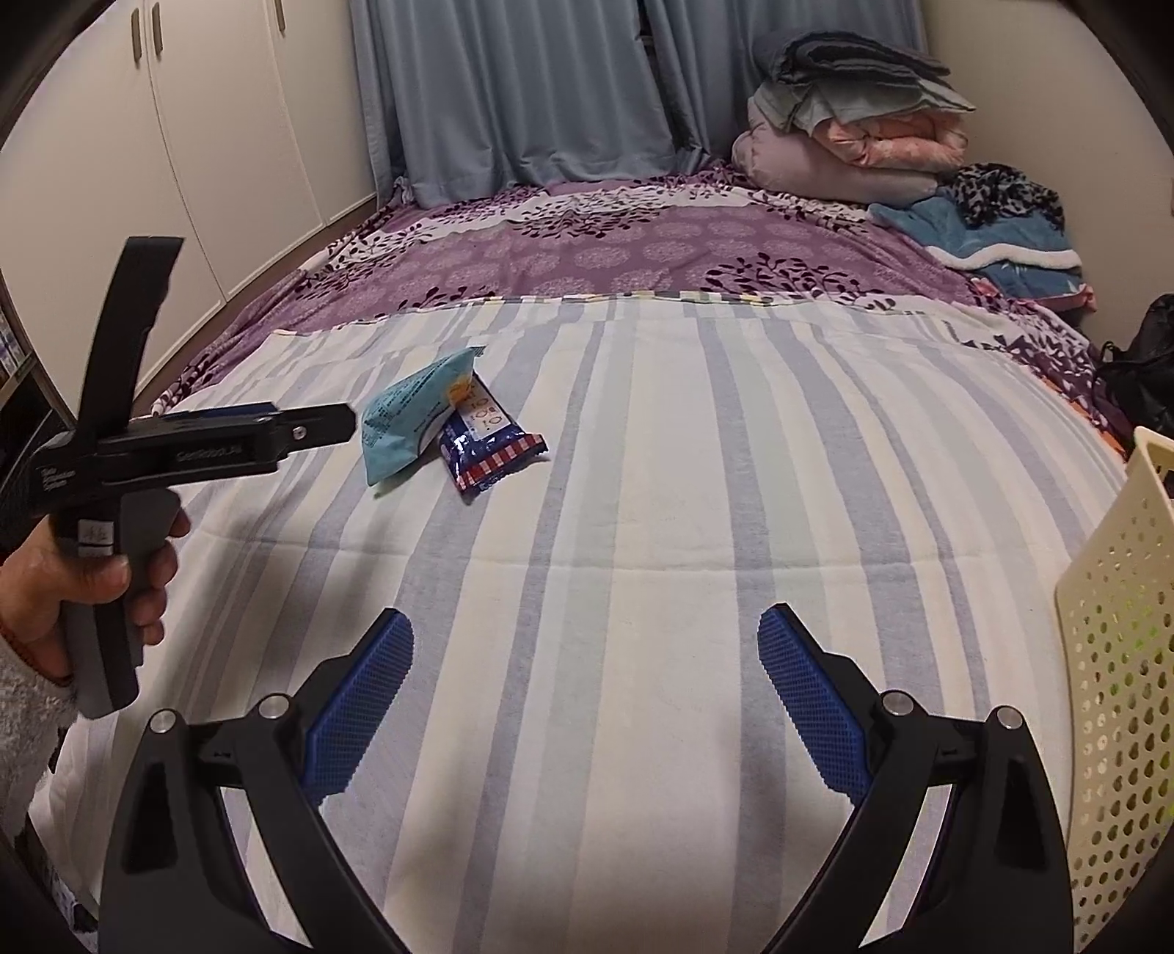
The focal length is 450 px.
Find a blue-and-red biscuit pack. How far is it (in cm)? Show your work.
Location: (483, 442)
Edge pixels: (451, 474), (508, 414)
Apparent size = sqrt((508 - 451)^2 + (474 - 414)^2) = 83 px
Real size: about 4.8 cm
Distance = focal length * real size / apparent size = 450 * 4.8 / 83 = 26.0 cm
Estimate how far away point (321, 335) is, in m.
0.635
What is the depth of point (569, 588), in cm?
20.4
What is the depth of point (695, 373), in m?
0.319
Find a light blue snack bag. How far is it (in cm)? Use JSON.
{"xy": [405, 419], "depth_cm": 25.6}
